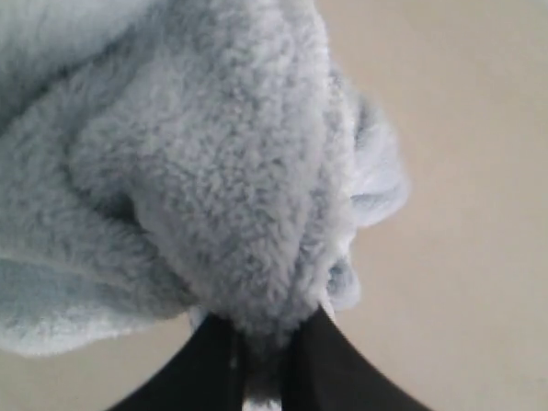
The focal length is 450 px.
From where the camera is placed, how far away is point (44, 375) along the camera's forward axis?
24.4 centimetres

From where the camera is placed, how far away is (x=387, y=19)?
0.328 meters

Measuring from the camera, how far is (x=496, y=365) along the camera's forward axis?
0.277m

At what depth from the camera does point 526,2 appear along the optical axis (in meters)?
0.351

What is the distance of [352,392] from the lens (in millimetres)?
69

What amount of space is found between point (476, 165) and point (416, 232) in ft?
0.217

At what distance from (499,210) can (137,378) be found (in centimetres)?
24.6

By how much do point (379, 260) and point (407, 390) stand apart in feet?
0.242

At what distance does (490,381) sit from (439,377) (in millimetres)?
32

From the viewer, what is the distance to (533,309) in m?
0.291

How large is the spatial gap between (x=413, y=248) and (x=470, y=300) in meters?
0.046

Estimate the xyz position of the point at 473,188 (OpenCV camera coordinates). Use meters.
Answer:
(0.132, -0.011, 0.304)

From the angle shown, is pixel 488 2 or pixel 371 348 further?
pixel 488 2

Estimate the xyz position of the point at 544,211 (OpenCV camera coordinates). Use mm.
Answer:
(182, 4, 311)

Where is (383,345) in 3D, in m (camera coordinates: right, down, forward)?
(0.064, 0.081, 0.270)

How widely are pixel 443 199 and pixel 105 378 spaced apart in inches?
8.99

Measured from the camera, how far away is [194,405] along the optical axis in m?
0.064

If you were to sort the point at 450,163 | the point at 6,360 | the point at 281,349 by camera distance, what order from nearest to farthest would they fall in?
the point at 281,349 → the point at 6,360 → the point at 450,163

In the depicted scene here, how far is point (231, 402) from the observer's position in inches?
2.66

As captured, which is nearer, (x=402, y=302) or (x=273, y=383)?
(x=273, y=383)

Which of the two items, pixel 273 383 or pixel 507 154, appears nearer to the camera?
pixel 273 383

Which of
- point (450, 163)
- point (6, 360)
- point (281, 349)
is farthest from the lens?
point (450, 163)

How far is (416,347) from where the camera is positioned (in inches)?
10.72
